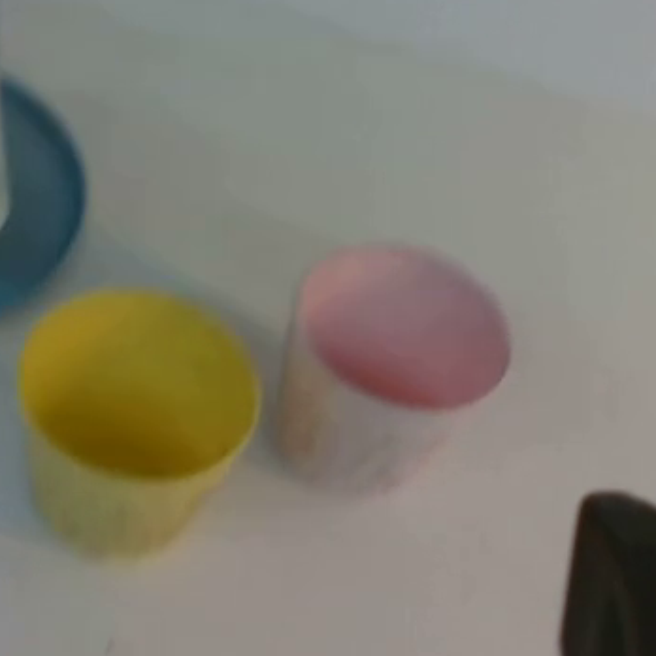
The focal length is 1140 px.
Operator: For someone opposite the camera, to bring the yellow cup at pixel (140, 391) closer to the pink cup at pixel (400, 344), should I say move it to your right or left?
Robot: left
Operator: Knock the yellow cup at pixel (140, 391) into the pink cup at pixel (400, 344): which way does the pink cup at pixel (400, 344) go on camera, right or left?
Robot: right
